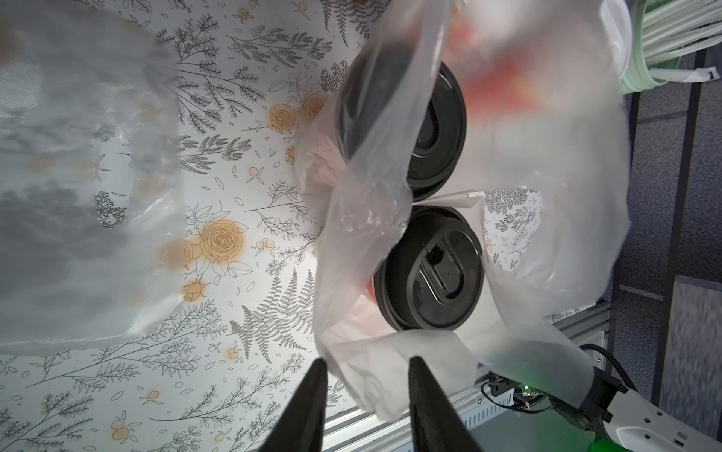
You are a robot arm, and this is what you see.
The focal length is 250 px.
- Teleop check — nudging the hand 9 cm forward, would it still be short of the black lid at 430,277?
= no
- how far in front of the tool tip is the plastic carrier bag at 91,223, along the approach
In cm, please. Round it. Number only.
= 14
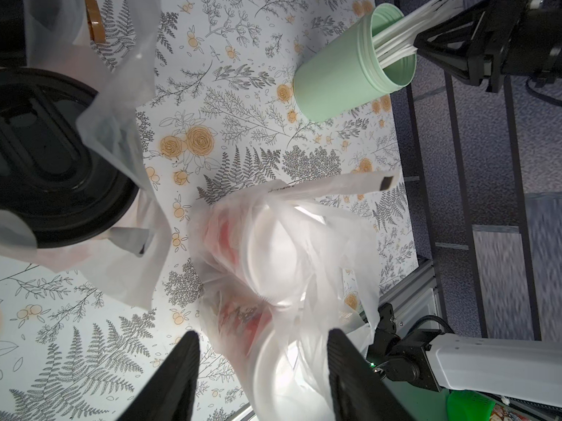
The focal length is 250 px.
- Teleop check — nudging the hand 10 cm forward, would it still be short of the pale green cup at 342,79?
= yes
